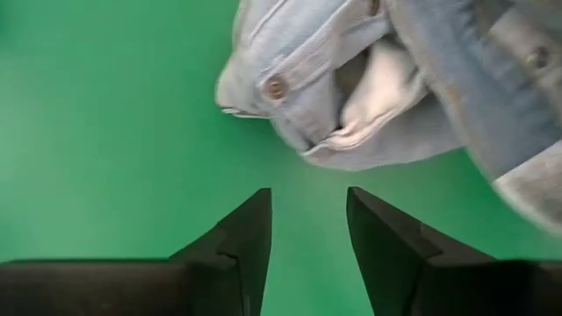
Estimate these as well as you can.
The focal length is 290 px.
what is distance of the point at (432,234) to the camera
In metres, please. ~0.070 m
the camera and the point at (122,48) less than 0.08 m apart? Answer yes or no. no
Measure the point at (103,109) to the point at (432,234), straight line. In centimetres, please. ~22.2 cm
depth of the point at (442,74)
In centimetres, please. ~14.3 cm
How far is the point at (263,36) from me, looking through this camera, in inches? ~5.5 in
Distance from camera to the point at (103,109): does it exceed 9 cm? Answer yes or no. yes
